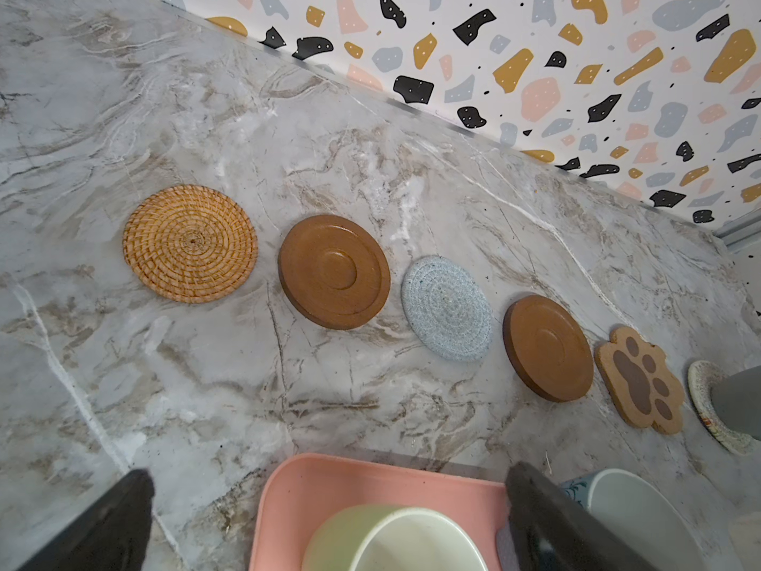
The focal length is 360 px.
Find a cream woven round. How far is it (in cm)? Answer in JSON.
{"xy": [189, 235], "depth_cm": 31.0}
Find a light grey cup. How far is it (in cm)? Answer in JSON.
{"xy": [753, 409], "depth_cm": 40.2}
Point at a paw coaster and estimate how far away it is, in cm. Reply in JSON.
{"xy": [646, 389], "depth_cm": 41.5}
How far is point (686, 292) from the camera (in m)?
0.54
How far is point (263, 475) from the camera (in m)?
0.26
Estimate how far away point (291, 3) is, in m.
0.44
